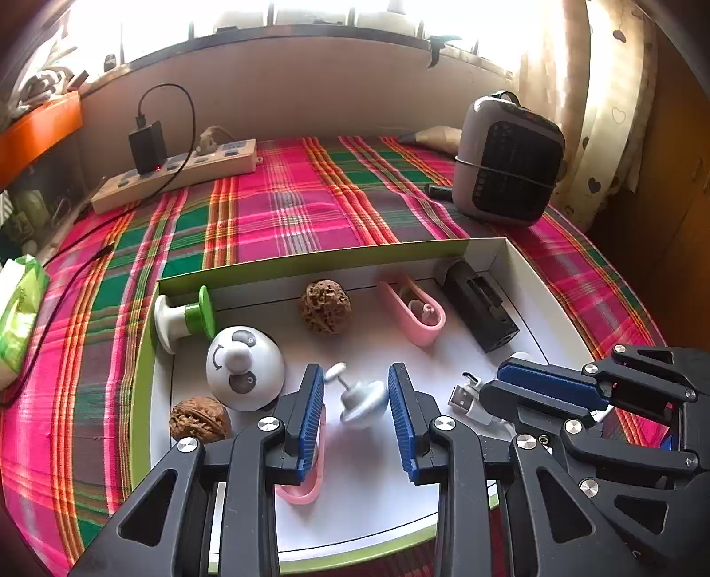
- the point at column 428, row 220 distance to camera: 250 mm.
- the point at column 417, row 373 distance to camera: 145 mm.
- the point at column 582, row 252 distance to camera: 263 mm.
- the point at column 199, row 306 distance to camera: 122 mm.
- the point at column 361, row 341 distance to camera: 155 mm.
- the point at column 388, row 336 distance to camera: 158 mm.
